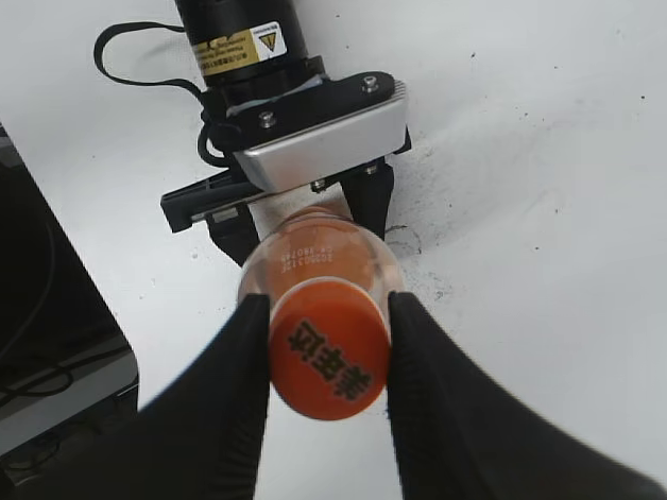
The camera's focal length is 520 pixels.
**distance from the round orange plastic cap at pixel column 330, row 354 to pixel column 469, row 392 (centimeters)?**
Roughly 4.0 cm.

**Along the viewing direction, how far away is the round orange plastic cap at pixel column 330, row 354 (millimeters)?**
Roughly 114 mm.

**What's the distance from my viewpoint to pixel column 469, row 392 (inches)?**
Roughly 3.2 in.

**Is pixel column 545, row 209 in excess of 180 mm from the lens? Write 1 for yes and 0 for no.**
1

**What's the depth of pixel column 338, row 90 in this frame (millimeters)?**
Roughly 209 mm.

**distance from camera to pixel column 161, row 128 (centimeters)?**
Roughly 34.3 cm.

